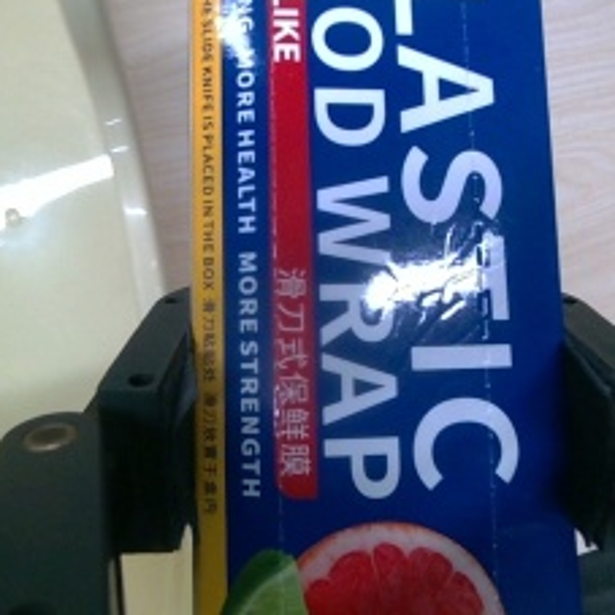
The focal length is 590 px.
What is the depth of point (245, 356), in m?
0.08
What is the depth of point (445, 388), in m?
0.09
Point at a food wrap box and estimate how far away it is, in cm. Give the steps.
Pixel: (375, 321)
Opposite edges: (193, 291), (559, 287)
Size in pixels = √((559 − 193)² + (291 − 287)²) = 366 px
Real size ≈ 5.5 cm
Depth = focal length × real size / size in pixels = 590 × 5.5 / 366 = 8.9 cm
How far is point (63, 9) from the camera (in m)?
0.31
